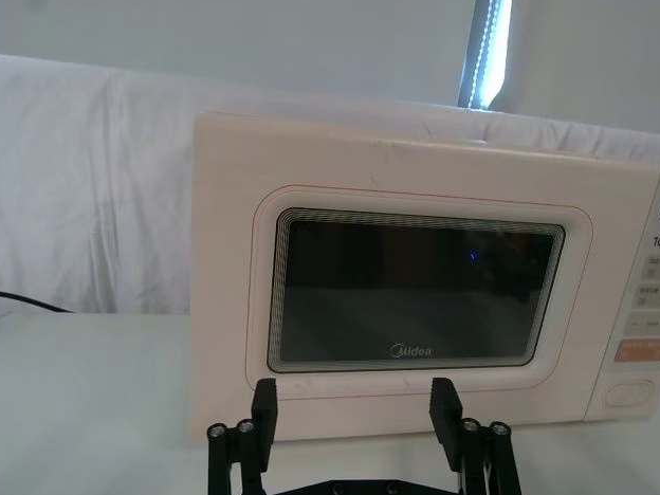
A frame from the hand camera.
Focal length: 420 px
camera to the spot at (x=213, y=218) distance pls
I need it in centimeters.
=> 26.5 centimeters
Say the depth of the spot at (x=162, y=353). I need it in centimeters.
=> 45.9 centimeters
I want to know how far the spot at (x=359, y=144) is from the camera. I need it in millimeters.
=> 269 millimeters
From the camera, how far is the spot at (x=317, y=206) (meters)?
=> 0.277 meters
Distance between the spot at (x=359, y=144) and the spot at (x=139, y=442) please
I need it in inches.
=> 11.3 inches
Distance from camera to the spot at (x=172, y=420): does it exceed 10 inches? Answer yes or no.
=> yes
